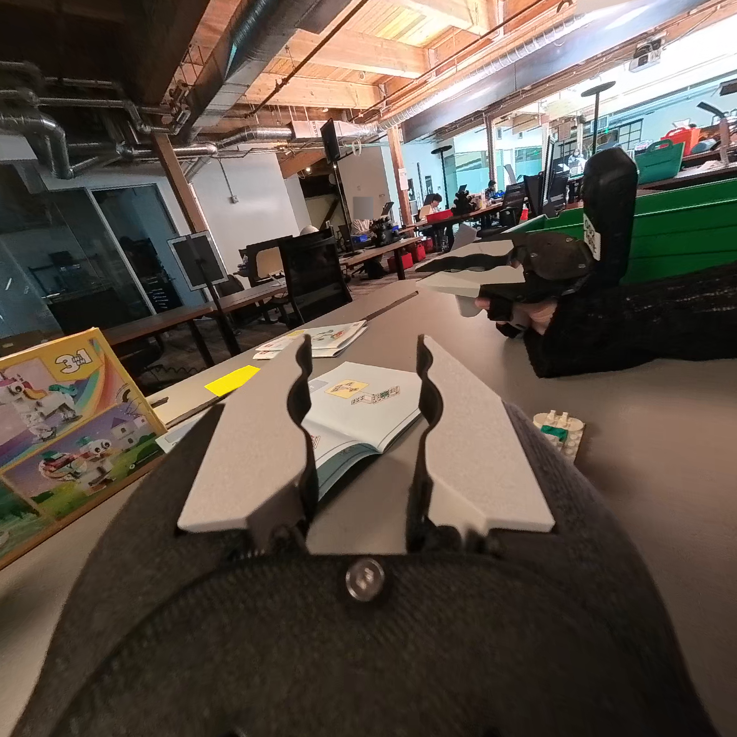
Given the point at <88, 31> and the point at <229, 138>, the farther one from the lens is the point at <229, 138>.
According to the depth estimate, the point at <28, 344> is 4.31 m from the camera.
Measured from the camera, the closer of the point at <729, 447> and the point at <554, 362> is the point at <729, 447>.
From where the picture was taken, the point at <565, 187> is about 4.44 m away.
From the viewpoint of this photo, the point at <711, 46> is 4.32 m away.
